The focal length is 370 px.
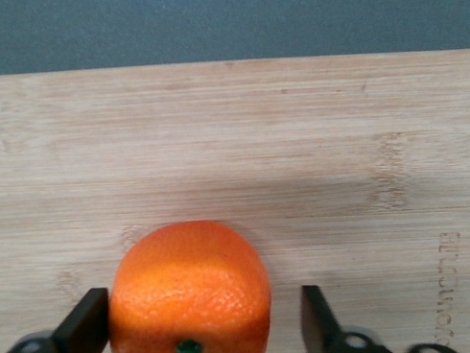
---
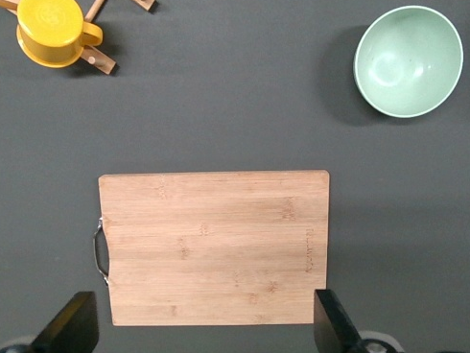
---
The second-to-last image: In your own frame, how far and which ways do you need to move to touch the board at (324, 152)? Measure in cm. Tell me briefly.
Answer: Should be 5.4 centimeters right, 7.1 centimeters up and 1.3 centimeters forward.
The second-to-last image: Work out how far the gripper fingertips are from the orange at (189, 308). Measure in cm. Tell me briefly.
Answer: About 4.1 centimeters.
